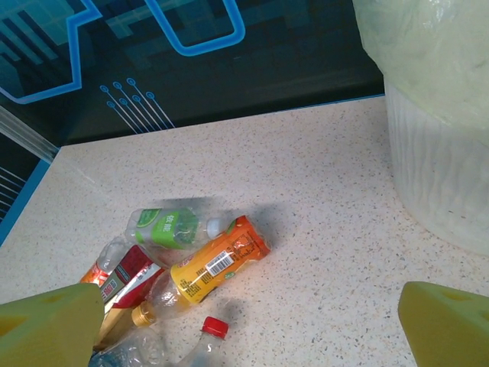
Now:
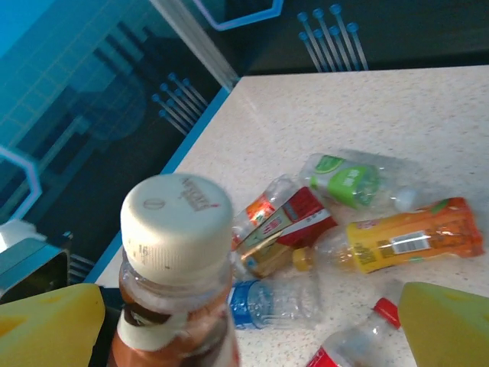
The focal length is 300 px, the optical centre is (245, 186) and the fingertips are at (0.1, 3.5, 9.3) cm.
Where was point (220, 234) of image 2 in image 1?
out of view
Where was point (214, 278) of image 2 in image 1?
out of view
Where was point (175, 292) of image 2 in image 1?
out of view
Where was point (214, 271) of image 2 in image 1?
out of view
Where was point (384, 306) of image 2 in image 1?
[209, 323]
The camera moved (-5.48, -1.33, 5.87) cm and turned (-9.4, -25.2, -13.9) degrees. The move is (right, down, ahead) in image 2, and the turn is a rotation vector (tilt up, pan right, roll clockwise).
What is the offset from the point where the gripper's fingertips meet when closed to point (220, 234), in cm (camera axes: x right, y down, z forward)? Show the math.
In image 1: out of view, so can't triangulate
Estimated depth ≈ 8.5 cm
Right of the camera = (x - centre x) * depth / focal length = (220 - 245) * 8.5 / 300 = -0.7 cm
Down from the camera = (y - centre y) * depth / focal length = (234 - 186) * 8.5 / 300 = 1.4 cm
From the fingertips = (right, down, depth) - fingertips = (-0.7, 1.4, 8.5) - (0.1, 3.5, 9.3) = (-0.8, -2.1, -0.8) cm
Would the fingertips close on that exact spot? no
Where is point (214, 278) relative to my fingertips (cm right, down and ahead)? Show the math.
In image 1: out of view, so can't triangulate
Estimated depth ≈ 9.3 cm
Right of the camera = (x - centre x) * depth / focal length = (214 - 245) * 9.3 / 300 = -1.0 cm
Down from the camera = (y - centre y) * depth / focal length = (278 - 186) * 9.3 / 300 = 2.9 cm
From the fingertips = (right, down, depth) - fingertips = (-1.0, 2.9, 9.3) - (0.1, 3.5, 9.3) = (-1.1, -0.6, 0.0) cm
Would the fingertips close on that exact spot? yes
